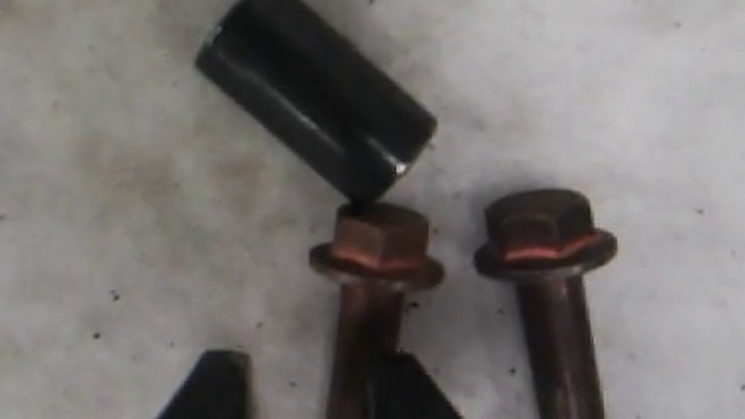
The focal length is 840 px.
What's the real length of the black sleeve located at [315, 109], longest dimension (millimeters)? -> 35mm
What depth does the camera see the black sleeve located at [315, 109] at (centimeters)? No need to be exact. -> 12cm
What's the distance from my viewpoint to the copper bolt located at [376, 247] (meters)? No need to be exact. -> 0.12m
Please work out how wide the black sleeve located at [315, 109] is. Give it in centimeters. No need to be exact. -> 2cm
